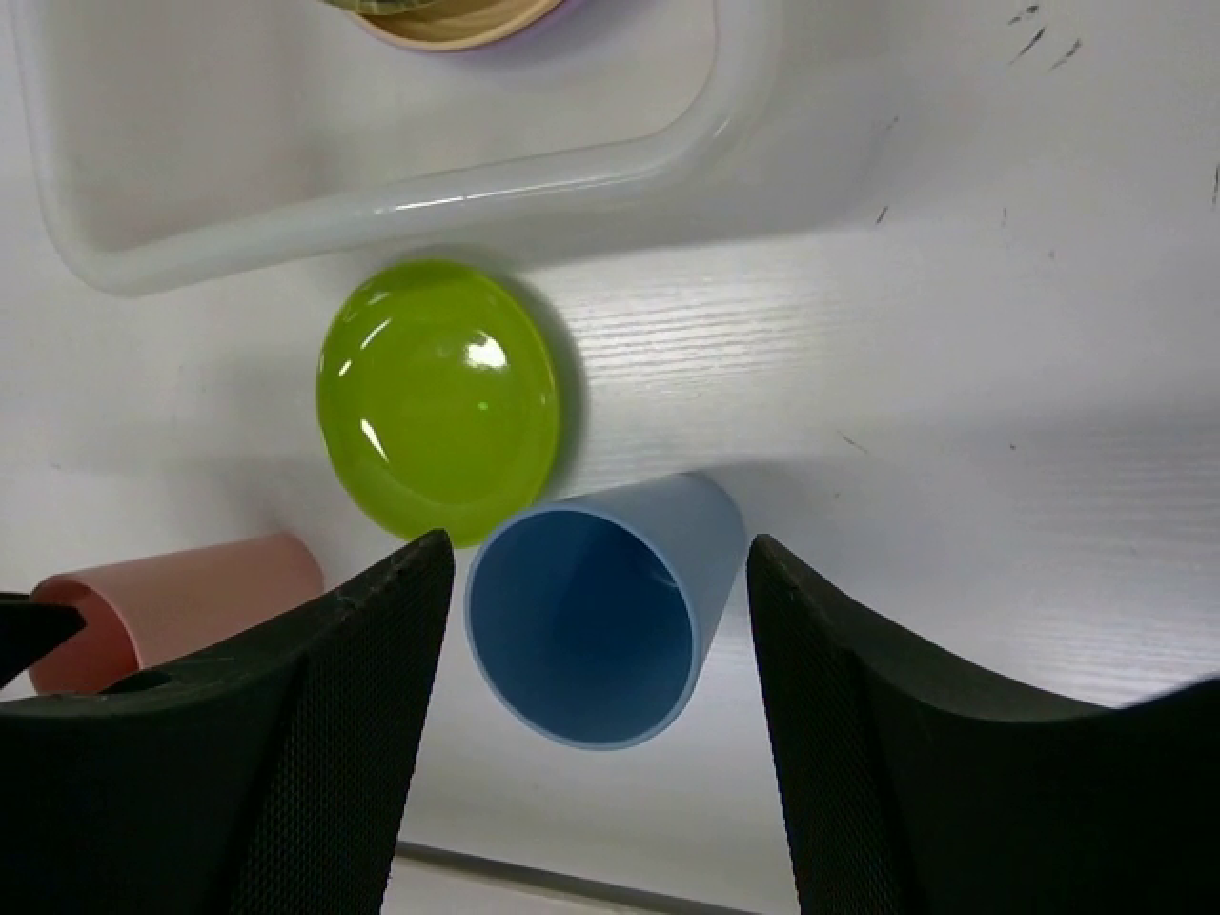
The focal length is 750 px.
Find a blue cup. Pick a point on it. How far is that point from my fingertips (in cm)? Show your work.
Where the fingertips would meet: at (597, 548), depth ≈ 14.9 cm
Blue cup: at (595, 591), depth ≈ 32.7 cm
Ahead = object depth - fingertip depth = 32.7 - 14.9 = 17.8 cm
Right of the fingertips ≈ -0.8 cm
Down from the fingertips ≈ 4.2 cm
Straight-line distance = sqrt(ahead^2 + right^2 + down^2) = sqrt(17.8^2 + (-0.8)^2 + 4.2^2) = 18.3 cm
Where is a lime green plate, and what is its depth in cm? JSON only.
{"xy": [439, 395], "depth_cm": 39.6}
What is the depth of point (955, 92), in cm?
29.5
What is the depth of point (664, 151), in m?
0.213
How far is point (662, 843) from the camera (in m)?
0.395
